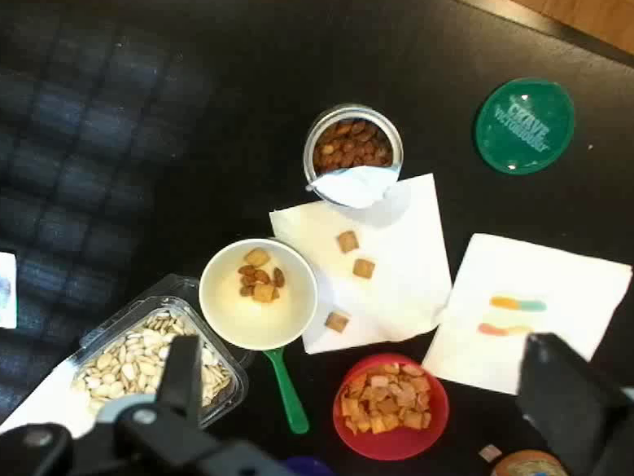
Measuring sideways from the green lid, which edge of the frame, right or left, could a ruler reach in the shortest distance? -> Right
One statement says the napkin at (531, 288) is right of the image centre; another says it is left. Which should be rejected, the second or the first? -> The second
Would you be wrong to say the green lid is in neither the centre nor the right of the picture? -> Yes
